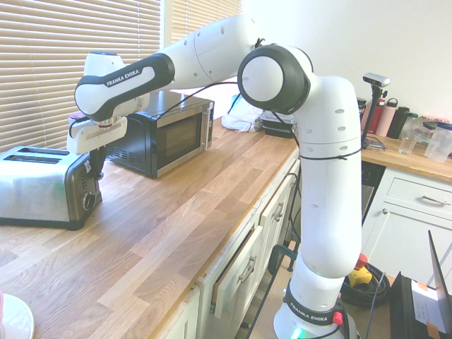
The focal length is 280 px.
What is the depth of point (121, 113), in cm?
65.1
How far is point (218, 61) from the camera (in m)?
0.517
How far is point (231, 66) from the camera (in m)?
0.522
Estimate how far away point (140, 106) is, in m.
0.692
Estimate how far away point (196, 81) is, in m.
0.558
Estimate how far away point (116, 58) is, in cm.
68.1
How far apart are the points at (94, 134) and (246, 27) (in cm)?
49.8
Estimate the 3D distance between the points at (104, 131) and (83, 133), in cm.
8.2
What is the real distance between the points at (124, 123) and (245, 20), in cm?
51.6
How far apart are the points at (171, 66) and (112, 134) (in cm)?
38.3
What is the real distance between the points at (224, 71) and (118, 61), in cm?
30.9
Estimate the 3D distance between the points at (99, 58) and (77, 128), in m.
0.179
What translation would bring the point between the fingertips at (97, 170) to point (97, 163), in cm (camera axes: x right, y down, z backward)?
1.4, -2.1, 3.1
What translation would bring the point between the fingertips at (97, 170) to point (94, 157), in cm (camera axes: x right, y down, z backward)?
1.0, -3.7, 4.1
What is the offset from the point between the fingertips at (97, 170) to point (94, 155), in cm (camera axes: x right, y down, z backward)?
1.0, -4.3, 4.5
